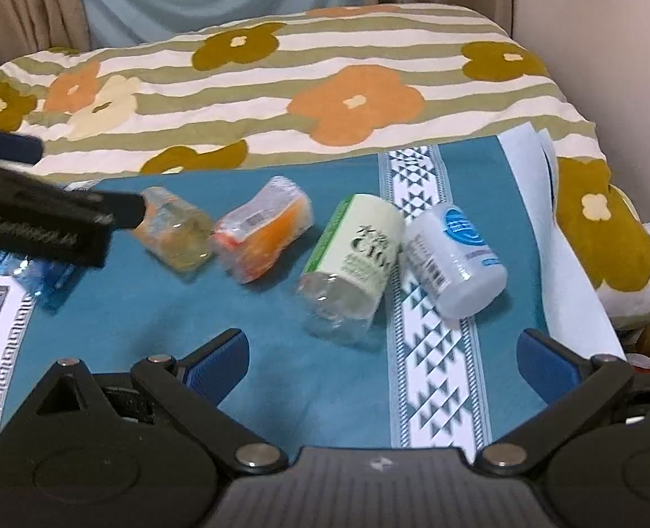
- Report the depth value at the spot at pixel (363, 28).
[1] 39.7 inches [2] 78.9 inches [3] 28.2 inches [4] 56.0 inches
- 1
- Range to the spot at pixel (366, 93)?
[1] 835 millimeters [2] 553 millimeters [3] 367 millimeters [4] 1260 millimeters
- 1
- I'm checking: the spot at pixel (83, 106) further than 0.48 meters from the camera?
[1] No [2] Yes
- 2
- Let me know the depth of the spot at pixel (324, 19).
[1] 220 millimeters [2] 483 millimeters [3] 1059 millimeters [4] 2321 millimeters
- 3
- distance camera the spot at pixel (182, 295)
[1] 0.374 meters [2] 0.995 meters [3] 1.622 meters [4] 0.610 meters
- 1
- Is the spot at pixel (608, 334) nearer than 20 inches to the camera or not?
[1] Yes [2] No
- 1
